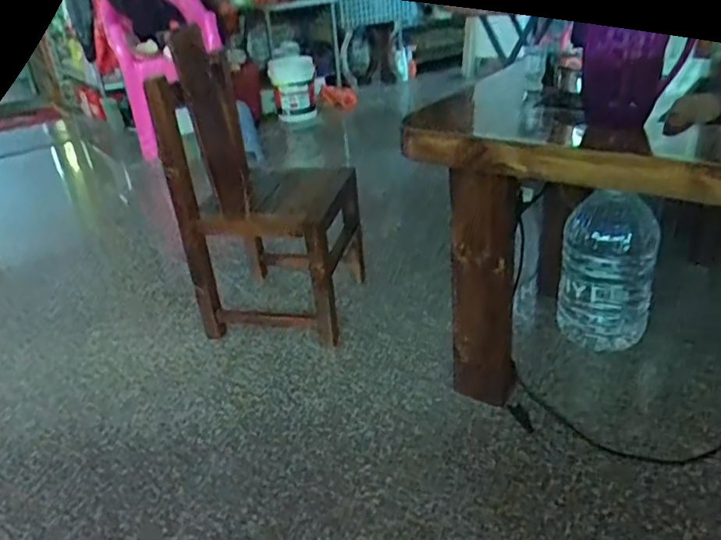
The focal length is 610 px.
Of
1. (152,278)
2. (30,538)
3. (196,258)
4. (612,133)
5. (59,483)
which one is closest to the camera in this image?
(612,133)

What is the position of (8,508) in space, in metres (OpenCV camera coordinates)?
(-0.807, 0.546, 1.408)

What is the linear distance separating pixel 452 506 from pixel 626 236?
3.026 feet

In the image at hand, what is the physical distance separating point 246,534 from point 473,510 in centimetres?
46.8

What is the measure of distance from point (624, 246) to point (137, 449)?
1.383 metres

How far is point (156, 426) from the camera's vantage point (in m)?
1.604

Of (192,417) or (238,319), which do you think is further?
(238,319)

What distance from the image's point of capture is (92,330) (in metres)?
2.065

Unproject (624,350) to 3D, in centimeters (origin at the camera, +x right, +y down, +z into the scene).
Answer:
(72.6, 22.2, 168.9)

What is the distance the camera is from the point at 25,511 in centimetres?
139.0

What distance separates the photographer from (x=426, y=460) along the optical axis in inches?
55.33

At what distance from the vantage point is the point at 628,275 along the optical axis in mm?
1660

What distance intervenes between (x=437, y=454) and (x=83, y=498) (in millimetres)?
812

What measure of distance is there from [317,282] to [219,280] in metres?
0.621

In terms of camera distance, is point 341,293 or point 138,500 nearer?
point 138,500

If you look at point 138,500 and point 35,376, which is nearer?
point 138,500

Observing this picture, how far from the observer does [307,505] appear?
132.5 cm

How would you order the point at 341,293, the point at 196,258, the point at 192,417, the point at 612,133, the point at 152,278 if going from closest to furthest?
1. the point at 612,133
2. the point at 192,417
3. the point at 196,258
4. the point at 341,293
5. the point at 152,278

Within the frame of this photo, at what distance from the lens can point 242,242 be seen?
2225 mm

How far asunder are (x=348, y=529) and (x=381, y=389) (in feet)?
1.570

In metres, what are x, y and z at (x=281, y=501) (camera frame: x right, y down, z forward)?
(-0.172, 0.504, 1.338)

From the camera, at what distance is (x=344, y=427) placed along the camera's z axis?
1527mm

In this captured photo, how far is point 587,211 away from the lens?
5.497 ft
